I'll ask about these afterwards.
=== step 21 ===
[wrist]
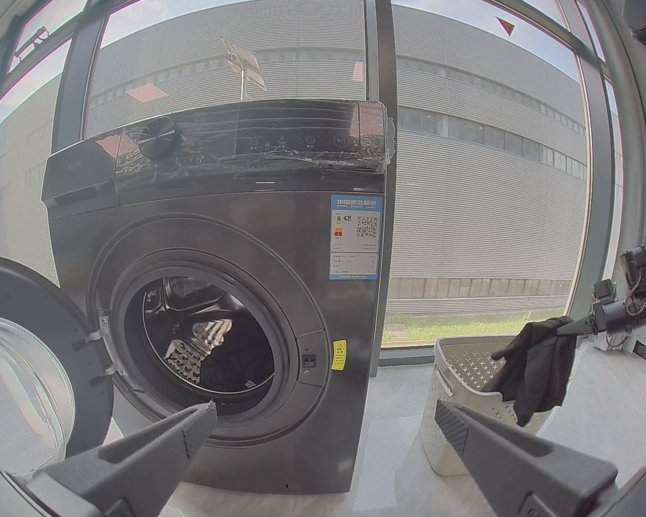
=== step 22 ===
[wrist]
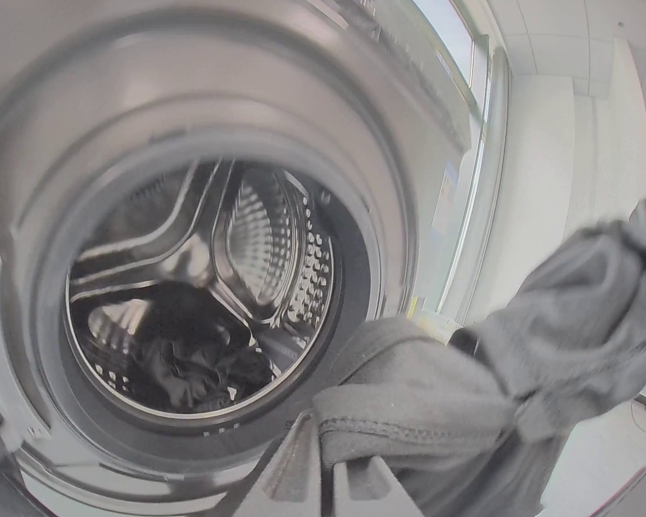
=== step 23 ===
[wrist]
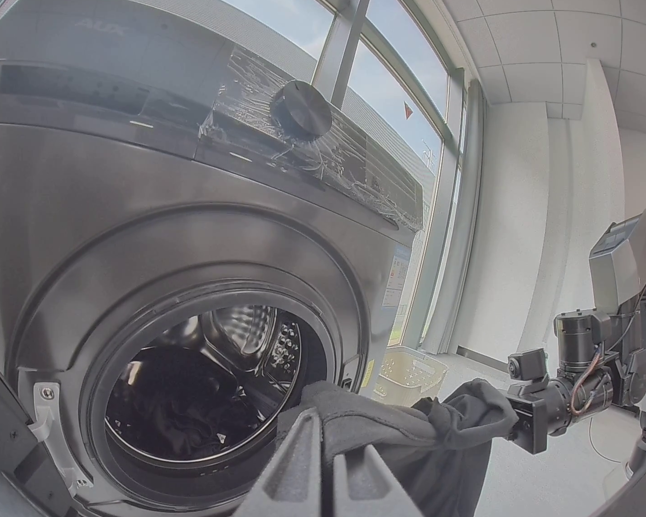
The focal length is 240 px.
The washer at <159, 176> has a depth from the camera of 15 centimetres.
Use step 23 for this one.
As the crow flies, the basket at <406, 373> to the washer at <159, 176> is 113 centimetres.
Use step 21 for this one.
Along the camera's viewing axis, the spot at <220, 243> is 31 centimetres out.
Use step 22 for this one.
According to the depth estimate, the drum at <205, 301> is 43 centimetres from the camera.
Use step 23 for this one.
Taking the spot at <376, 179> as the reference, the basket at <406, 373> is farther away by 66 centimetres.
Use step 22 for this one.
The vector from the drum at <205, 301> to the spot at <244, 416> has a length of 25 centimetres.
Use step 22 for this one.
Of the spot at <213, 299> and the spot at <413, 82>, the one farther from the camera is the spot at <213, 299>.
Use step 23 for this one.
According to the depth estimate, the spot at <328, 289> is 29 centimetres from the camera.
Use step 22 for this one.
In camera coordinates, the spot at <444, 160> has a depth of 30 centimetres.
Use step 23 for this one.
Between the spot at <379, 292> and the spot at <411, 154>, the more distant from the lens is the spot at <411, 154>.
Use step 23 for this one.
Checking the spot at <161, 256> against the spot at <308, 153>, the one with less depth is the spot at <161, 256>.
